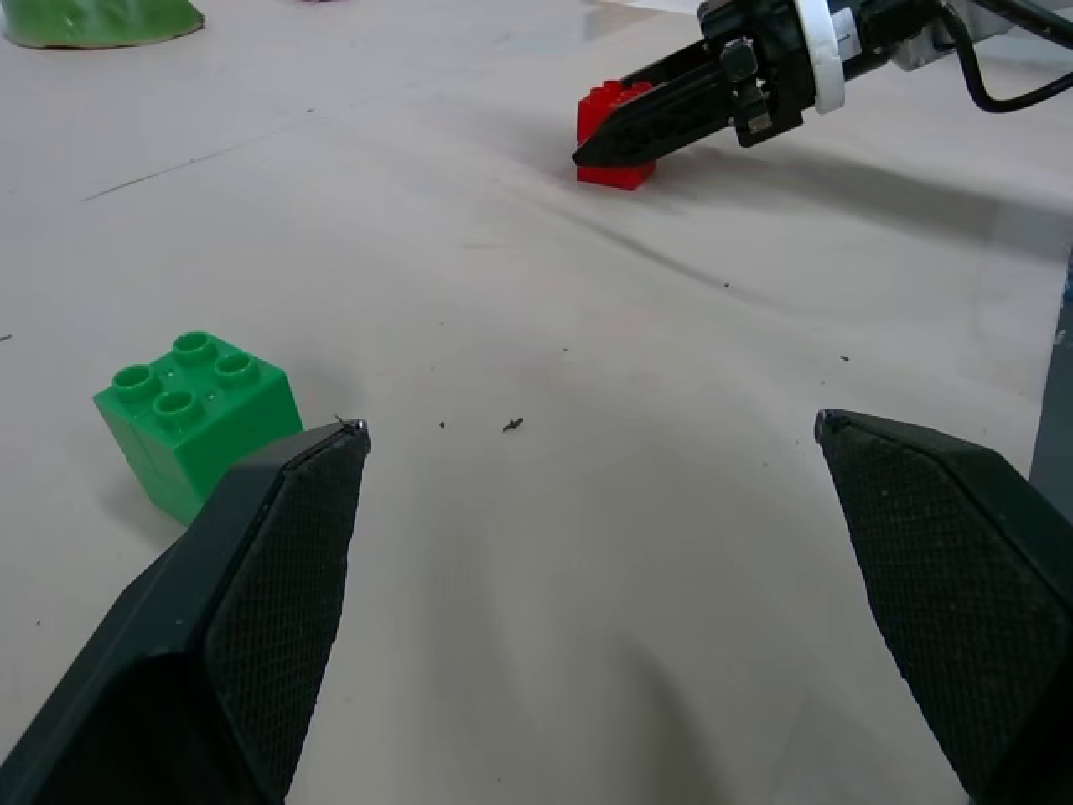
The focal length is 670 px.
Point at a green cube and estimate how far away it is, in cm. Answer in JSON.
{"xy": [191, 411], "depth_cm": 14.5}
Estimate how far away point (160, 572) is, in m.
0.062
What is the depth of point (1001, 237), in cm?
28.9
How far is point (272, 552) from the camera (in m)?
0.068
